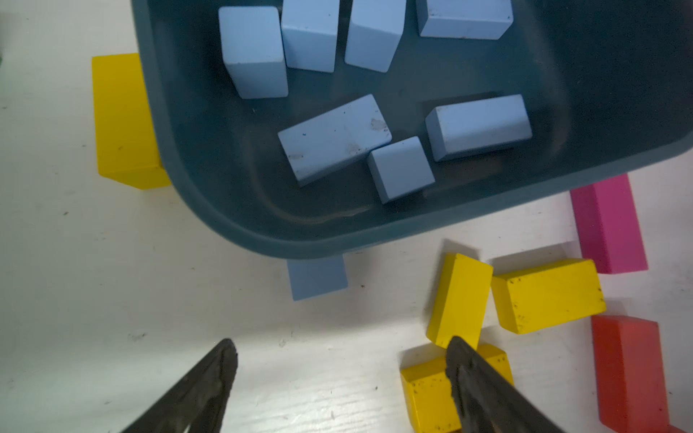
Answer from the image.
In this frame rotated by 180 degrees, is the blue cube located at [398, 163] to the left or right of the yellow block located at [542, 296]?
Answer:
right
Of the yellow block located at [542, 296] or the blue cube located at [398, 163], which one would someone be wrong to call the one on the left in this photo?
Answer:
the yellow block
If you swept your eyes down from the top edge of the picture, which of the yellow block located at [542, 296] or the blue block located at [477, 127] would you come to first?
Answer:
the blue block
If we cropped this photo down to only its left half, would the blue block located at [477, 127] still be in it?
Answer:
no
